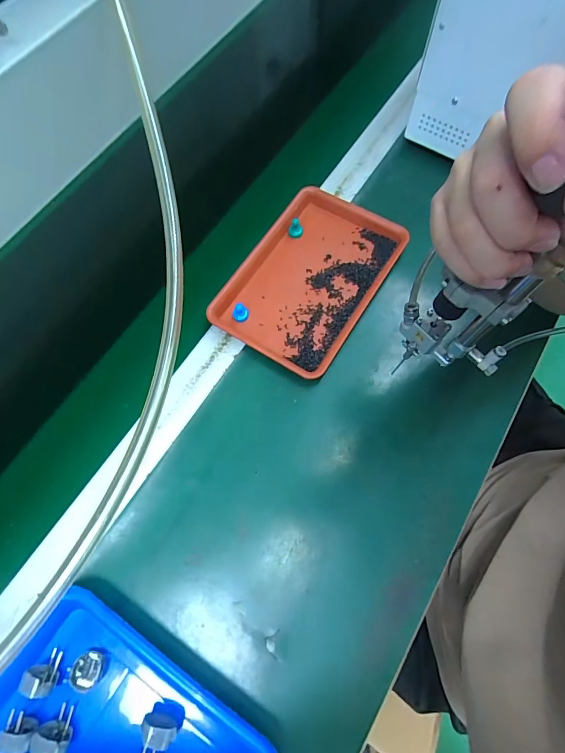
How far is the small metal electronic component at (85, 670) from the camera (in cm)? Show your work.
Edge pixels: (100, 649), (75, 689)
Actual span ≈ 4.1 cm
Span in the image = √((100 − 75)² + (689 − 649)²) = 47 px
Focal length ≈ 380 px
Depth = focal length × actual span / span in the image = 380 × 4.1 / 47 = 33.1 cm
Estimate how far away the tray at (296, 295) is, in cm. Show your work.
Edge pixels: (353, 204), (259, 352)
Actual span ≈ 21.5 cm
Span in the image = √((353 − 259)² + (352 − 204)²) = 175 px
Depth = focal length × actual span / span in the image = 380 × 21.5 / 175 = 46.7 cm
